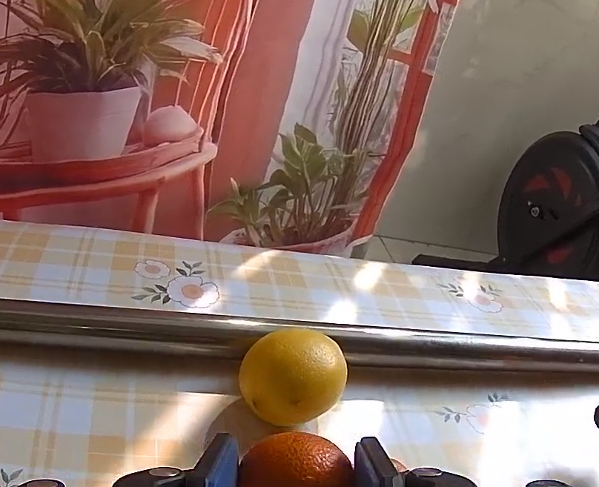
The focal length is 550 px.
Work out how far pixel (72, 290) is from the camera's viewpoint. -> 36.5 cm
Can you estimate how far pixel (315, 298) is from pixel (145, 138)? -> 33.5 cm
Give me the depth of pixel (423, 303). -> 46.6 cm
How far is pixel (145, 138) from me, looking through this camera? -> 64.4 cm
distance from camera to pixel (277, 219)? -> 93.3 cm
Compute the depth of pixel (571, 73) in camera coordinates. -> 144.1 cm
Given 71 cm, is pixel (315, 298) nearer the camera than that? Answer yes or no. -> yes
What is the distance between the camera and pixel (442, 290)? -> 49.6 cm
